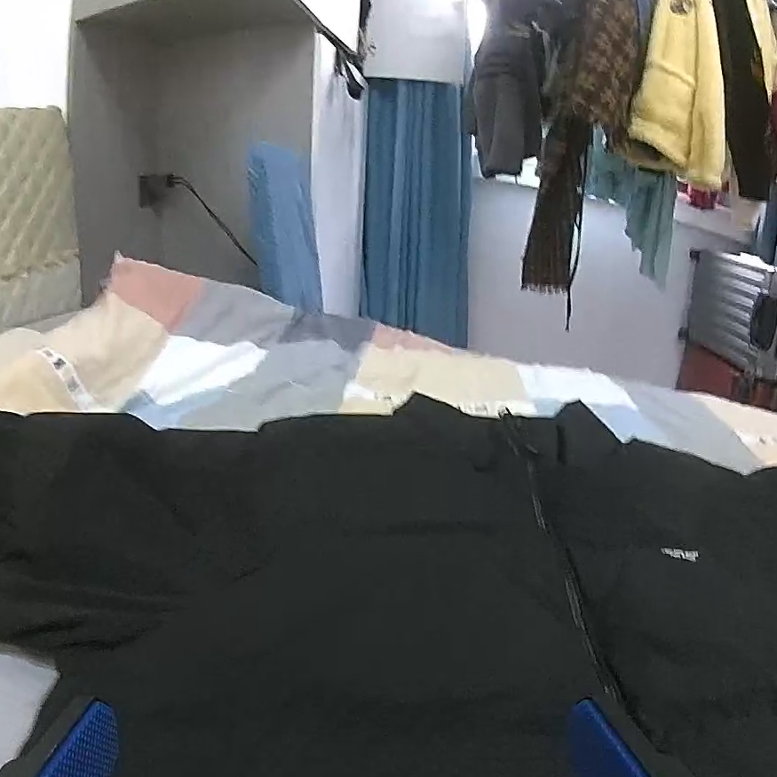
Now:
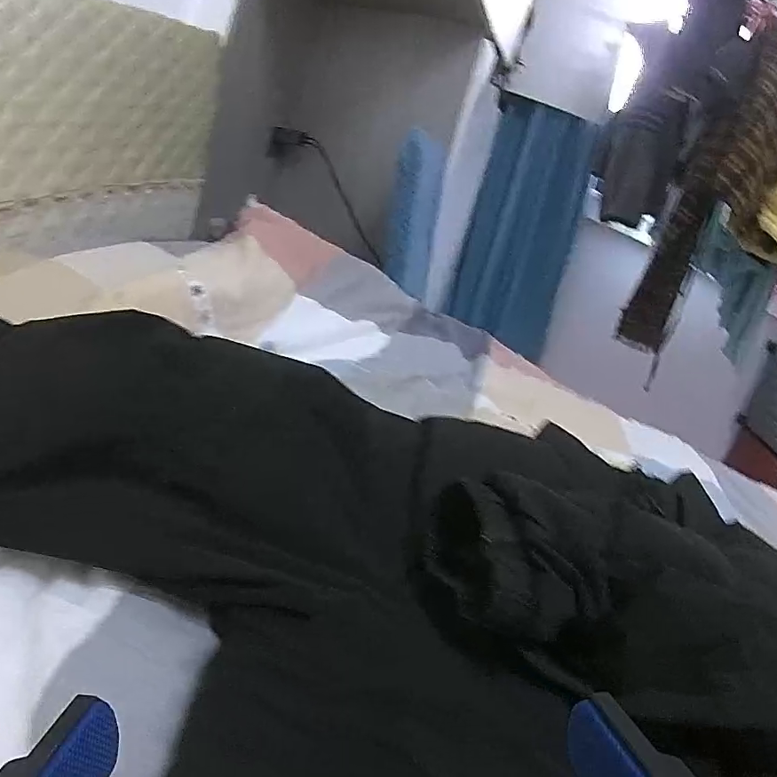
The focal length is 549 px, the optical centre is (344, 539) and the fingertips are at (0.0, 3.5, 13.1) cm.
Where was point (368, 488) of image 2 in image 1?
[179, 511]
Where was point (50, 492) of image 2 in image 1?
out of view
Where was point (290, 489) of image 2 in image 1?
[101, 532]
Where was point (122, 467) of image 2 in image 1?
out of view
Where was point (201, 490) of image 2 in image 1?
[32, 553]
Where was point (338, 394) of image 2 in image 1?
[140, 435]
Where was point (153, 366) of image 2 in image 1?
out of view
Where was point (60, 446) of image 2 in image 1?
out of view
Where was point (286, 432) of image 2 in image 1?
[92, 481]
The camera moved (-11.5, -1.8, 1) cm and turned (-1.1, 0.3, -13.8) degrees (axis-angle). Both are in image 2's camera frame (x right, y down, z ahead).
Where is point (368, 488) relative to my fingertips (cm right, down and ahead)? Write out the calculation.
Same point in image 1: (179, 511)
Lens distortion: small
Corrected for the turn = (179, 511) rotated by (1.1, -0.3, 13.8) degrees = (188, 461)
Disparity in x = 188 − 368 = -180 px
Pixels from centre = 188 − 344 = -156 px
Depth = (focal length × move right − pixels from centre × move ahead) ÷ disparity = (549 × (-11.5) − (-156) × 1) ÷ (-180) = (-6313.5 − (-156)) ÷ (-180) = -6157.5 ÷ (-180) = 34.2 cm
Right of the camera = (x − centre x) × depth ÷ focal length = (368 − 344) × 34.2 ÷ 549 = 1.5 cm
Down from the camera = (y − centre y) × depth ÷ focal length = (488 − 539) × 34.2 ÷ 549 = -3.2 cm
Offset = (right, down, depth) − fingertips = (1.5, -3.2, 34.2) − (0.0, 3.5, 13.1) = (1.5, -6.7, 21.1) cm
Would closing now pinch that exact spot? no
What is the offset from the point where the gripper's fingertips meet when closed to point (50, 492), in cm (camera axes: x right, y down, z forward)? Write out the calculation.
Same point in image 1: out of view, so can't triangulate
Estimated depth ≈ 28.5 cm
Right of the camera ≈ -17.1 cm
Down from the camera ≈ -2.7 cm
Offset = (right, down, depth) − fingertips = (-17.1, -2.7, 28.5) − (0.0, 3.5, 13.1) = (-17.1, -6.2, 15.4) cm
Would closing now pinch that exact spot? no
